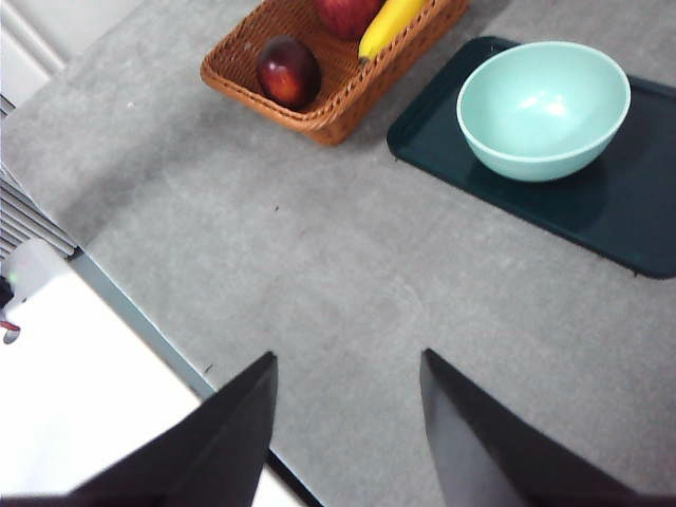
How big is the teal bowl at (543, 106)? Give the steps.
Actual size ≈ 11.8 cm
Edges: (470, 146), (621, 70)
Apparent size = √((621 − 470)² + (146 − 70)²) = 169 px
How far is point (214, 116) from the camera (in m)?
0.544
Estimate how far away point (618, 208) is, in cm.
35.3
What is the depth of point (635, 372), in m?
0.301
